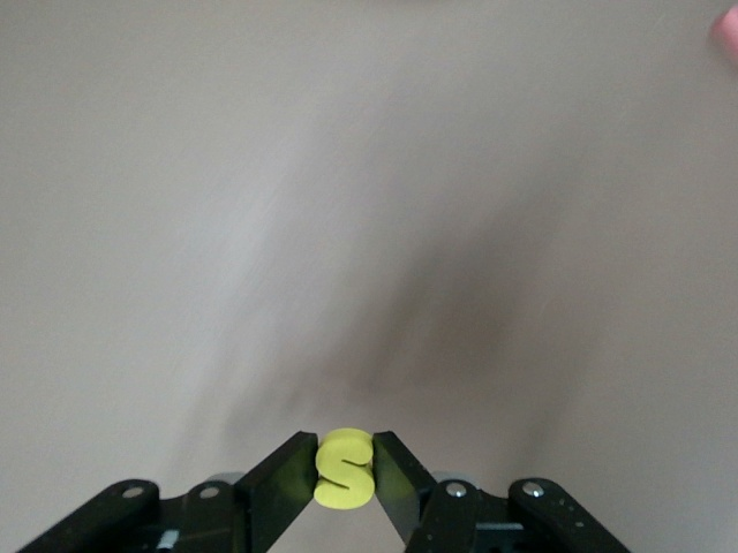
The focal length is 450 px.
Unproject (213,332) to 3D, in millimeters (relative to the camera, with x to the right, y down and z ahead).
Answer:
(-72, 23, 203)

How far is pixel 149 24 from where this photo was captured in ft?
0.628

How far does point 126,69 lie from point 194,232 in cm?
7.5

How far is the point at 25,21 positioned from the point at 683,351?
33.5cm

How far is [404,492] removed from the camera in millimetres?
118

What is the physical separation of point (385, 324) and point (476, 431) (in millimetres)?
69

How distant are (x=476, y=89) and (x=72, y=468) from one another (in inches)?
10.00

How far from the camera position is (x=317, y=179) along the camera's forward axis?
0.201 meters

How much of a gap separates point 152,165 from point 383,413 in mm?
153

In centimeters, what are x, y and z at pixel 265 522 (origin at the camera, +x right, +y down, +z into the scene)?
(-2.3, 5.1, 9.4)

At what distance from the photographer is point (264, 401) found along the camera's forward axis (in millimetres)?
207

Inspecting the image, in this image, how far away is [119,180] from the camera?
19.5cm

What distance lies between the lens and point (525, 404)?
0.707 feet

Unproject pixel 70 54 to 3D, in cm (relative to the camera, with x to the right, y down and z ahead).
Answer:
(-13.0, -9.8, 19.0)

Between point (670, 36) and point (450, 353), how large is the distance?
7.12 inches

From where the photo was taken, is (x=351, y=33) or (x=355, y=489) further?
(x=351, y=33)

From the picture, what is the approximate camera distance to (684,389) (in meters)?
0.221

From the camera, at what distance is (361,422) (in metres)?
0.211

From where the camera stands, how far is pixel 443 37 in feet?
0.657

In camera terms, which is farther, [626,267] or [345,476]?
[626,267]
